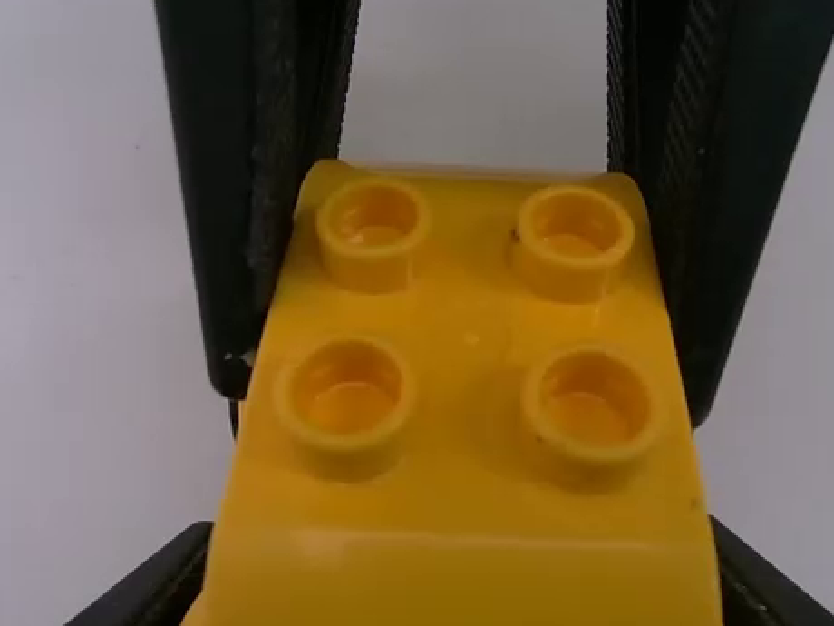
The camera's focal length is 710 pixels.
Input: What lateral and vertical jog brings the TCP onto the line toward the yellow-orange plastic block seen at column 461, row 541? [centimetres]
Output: right by 0.1 cm and up by 3.6 cm
